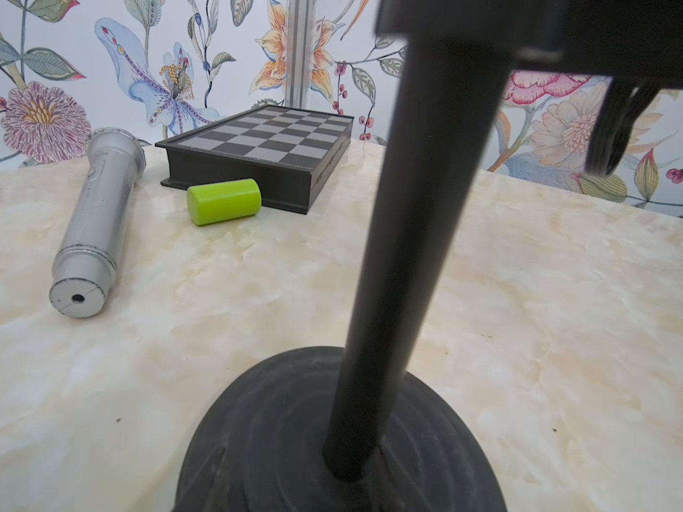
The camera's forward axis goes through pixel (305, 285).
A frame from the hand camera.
Question: Can you work out the 3D position of the green cylinder relative to the camera? Please use x right, y down, z forward and give the numbers in cm.
Answer: (-6.6, -6.2, 26.7)

